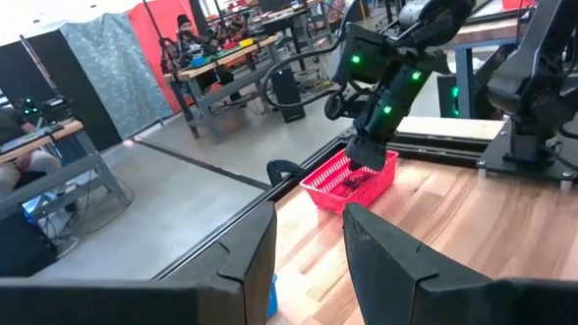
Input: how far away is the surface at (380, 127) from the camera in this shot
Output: The surface at (380, 127) sits about 0.461 m away.
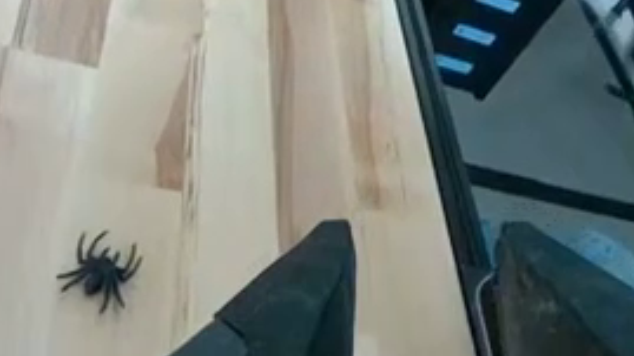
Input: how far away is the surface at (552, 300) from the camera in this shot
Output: The surface at (552, 300) sits about 0.080 m away.
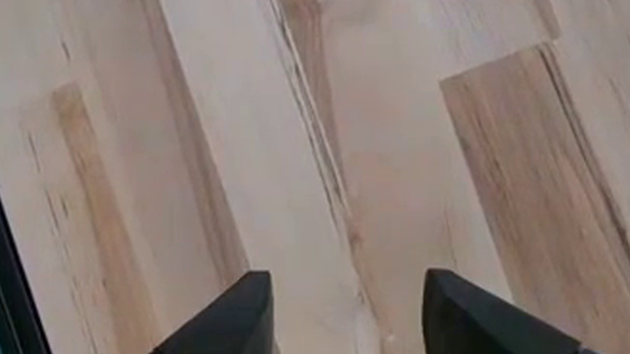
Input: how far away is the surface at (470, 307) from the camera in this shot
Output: The surface at (470, 307) sits about 0.089 m away.
